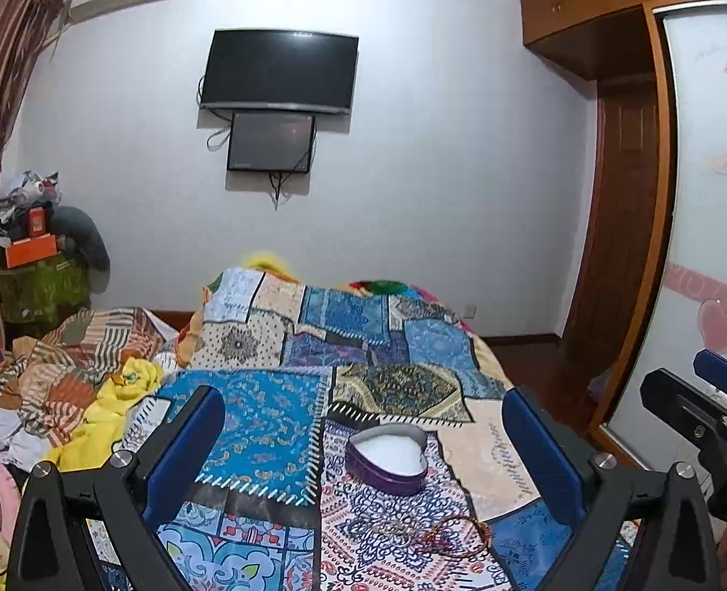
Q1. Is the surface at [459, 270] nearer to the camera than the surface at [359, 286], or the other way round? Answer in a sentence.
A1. The surface at [359, 286] is in front.

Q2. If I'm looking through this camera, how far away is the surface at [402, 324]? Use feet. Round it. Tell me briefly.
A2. 3 feet or so.

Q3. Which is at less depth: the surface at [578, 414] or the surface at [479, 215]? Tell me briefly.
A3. The surface at [578, 414], it seems.

